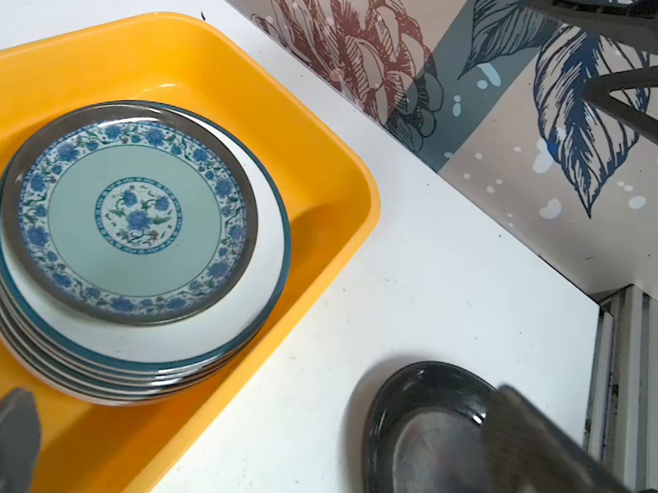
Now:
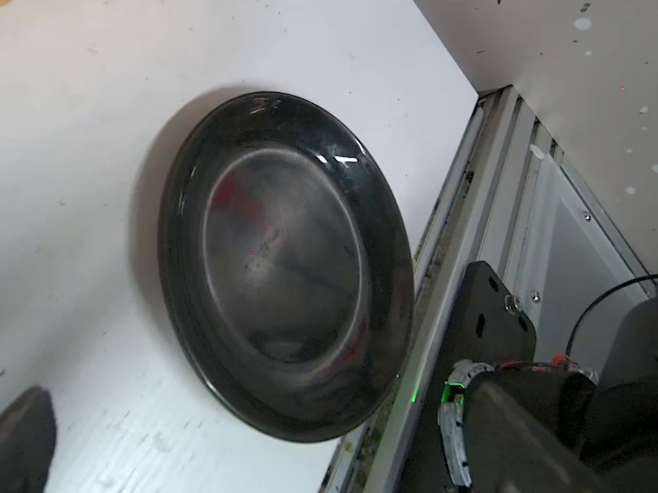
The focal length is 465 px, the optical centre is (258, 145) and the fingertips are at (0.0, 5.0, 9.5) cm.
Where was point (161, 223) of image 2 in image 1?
[364, 484]
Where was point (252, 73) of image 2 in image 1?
[399, 342]
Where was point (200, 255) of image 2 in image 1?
out of view
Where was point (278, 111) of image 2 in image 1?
[424, 380]
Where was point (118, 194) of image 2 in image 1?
[328, 468]
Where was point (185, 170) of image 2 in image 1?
[372, 435]
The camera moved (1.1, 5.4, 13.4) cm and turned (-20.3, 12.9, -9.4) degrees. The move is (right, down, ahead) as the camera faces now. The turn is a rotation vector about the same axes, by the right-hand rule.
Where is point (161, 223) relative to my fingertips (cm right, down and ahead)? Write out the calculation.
Same point in image 1: (364, 484)
Lens distortion: small, but non-square pixels can throw off triangulation
Depth by eye ≈ 18.7 cm
Right of the camera = (x − centre x) × depth ÷ focal length = (161 − 258) × 18.7 ÷ 465 = -3.9 cm
Down from the camera = (y − centre y) × depth ÷ focal length = (223 − 145) × 18.7 ÷ 465 = 3.1 cm
Offset = (right, down, depth) − fingertips = (-3.9, 3.1, 18.7) − (0.0, 5.0, 9.5) = (-3.9, -1.9, 9.2) cm
Between the fingers? no
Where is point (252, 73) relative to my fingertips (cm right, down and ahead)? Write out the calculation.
Same point in image 1: (399, 342)
Lens distortion: small, but non-square pixels can throw off triangulation
Depth by eye ≈ 26.3 cm
Right of the camera ≈ -0.3 cm
Down from the camera ≈ -3.8 cm
Offset = (right, down, depth) − fingertips = (-0.3, -3.8, 26.3) − (0.0, 5.0, 9.5) = (-0.3, -8.8, 16.8) cm
Between the fingers? no
